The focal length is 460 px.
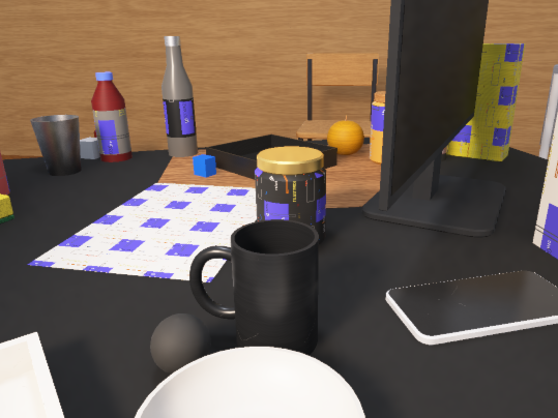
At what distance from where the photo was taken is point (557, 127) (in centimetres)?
47.3

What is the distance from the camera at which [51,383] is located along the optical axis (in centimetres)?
29.2

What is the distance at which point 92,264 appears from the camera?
0.502 metres

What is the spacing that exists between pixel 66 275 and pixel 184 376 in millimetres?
248

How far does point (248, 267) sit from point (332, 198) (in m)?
0.386

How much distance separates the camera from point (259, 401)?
300mm

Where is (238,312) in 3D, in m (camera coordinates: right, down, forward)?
(-0.030, 0.078, 0.343)

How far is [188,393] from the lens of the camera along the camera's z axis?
293 mm

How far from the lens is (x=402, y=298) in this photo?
40.8 centimetres

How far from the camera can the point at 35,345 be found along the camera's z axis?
328mm

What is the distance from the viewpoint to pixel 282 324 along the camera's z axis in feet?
1.078

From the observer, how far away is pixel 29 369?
34.0 centimetres

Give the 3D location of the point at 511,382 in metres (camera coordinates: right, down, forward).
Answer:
(0.165, 0.123, 0.318)

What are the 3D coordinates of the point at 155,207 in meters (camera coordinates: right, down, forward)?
(-0.177, -0.002, 0.663)
